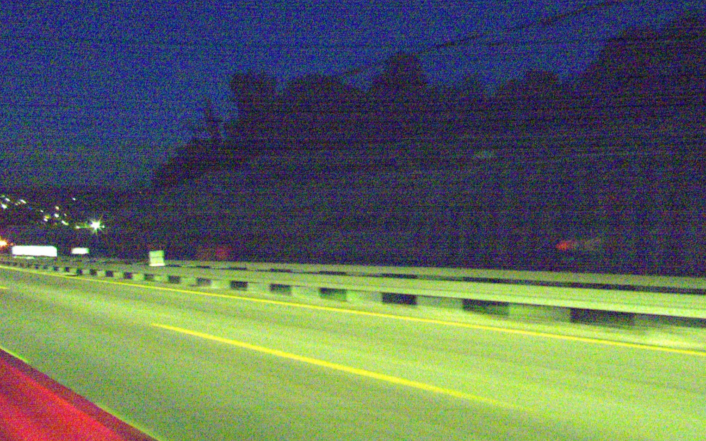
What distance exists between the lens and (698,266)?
41703 mm

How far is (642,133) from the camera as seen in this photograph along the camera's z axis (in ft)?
198

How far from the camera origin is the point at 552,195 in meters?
50.3

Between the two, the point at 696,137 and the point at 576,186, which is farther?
the point at 696,137

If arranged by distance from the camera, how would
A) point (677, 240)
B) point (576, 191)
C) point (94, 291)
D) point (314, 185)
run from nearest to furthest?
1. point (94, 291)
2. point (677, 240)
3. point (576, 191)
4. point (314, 185)

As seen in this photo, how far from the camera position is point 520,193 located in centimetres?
5315

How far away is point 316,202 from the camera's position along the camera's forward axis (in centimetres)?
7504

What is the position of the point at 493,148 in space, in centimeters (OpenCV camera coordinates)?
(2209, -1092, 7293)

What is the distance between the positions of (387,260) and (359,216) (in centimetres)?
869

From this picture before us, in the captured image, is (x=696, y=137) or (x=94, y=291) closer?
(x=94, y=291)

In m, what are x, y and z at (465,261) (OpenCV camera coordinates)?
(13.66, 4.87, 56.01)

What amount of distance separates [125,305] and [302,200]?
6563cm

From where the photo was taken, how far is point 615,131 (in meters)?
63.0

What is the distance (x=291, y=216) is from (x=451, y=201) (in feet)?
97.9

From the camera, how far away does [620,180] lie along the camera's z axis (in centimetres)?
4686

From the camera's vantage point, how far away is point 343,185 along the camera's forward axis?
2783 inches

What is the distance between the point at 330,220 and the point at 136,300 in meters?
58.9

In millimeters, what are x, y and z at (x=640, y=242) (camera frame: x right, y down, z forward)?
(27712, 2067, 44803)

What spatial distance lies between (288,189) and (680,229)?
55.2 m

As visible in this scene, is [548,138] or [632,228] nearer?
[632,228]

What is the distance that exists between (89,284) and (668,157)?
1934 inches

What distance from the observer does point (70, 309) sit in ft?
35.8

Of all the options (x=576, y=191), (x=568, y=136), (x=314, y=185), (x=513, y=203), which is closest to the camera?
(x=576, y=191)
